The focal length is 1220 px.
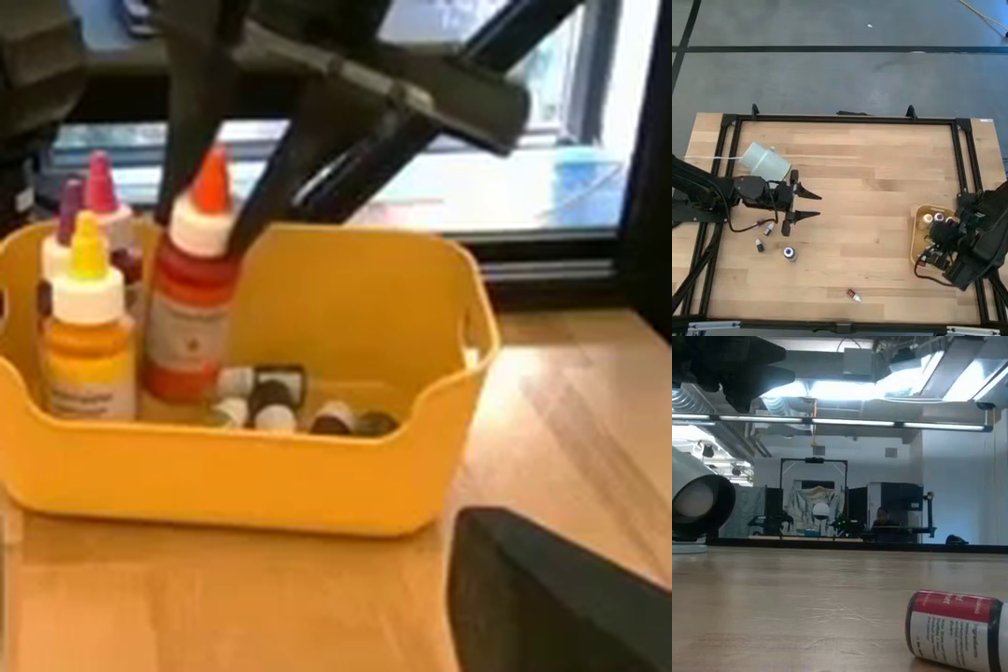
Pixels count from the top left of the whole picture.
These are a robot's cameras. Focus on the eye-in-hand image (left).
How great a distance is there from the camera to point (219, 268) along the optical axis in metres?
0.473

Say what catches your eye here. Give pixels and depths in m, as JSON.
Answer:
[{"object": "orange-tipped food coloring bottle", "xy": [189, 287], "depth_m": 0.475}]

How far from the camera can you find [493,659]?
10.1 cm

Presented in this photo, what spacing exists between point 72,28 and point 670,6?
29.3cm

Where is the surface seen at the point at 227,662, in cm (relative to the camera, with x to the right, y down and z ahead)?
(-3.8, 11.2, 41.4)

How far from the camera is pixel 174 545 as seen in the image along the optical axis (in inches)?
18.56

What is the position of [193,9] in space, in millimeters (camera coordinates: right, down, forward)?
(-52, -116, 434)

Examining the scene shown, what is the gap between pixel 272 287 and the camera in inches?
21.70

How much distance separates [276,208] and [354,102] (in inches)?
1.93

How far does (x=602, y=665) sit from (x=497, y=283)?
0.611 metres

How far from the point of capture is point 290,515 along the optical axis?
473mm

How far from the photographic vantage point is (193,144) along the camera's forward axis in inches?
18.01

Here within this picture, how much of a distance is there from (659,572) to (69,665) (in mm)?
224

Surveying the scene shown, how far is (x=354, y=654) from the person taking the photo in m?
0.424

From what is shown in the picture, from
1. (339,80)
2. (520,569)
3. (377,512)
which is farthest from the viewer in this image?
(377,512)

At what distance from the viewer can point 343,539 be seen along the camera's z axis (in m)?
0.485

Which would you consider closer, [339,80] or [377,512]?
[339,80]
